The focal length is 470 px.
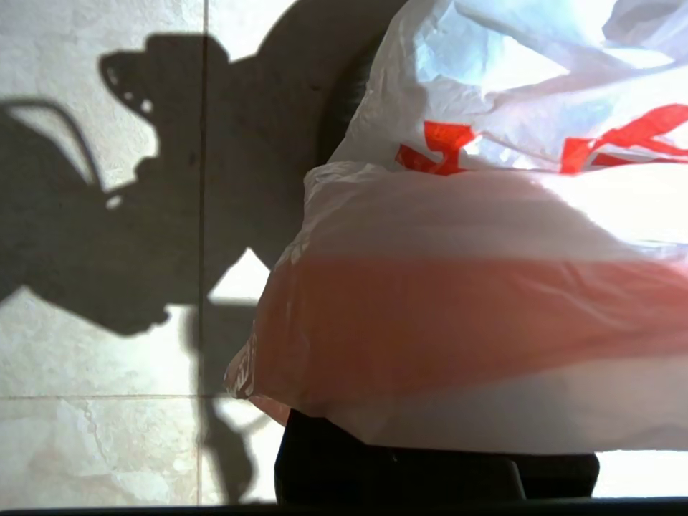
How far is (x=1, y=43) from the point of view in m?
0.321

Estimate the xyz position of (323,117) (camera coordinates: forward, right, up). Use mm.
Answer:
(355, -15, 107)

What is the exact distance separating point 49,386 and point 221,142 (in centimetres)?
23.7

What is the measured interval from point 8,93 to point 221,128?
14.3 centimetres

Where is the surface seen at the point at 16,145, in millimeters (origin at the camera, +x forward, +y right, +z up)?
(333, -229, 79)

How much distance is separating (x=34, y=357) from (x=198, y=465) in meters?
0.157

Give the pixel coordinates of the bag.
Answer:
[506,322]

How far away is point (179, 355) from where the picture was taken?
0.380 m

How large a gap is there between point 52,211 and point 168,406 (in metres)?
0.176

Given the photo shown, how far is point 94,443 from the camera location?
1.276 feet

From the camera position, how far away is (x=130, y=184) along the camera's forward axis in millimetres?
346

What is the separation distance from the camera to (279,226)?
0.369 meters

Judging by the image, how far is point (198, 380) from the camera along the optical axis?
386mm

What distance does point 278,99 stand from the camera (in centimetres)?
34.7

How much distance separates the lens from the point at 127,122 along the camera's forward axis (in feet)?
1.110
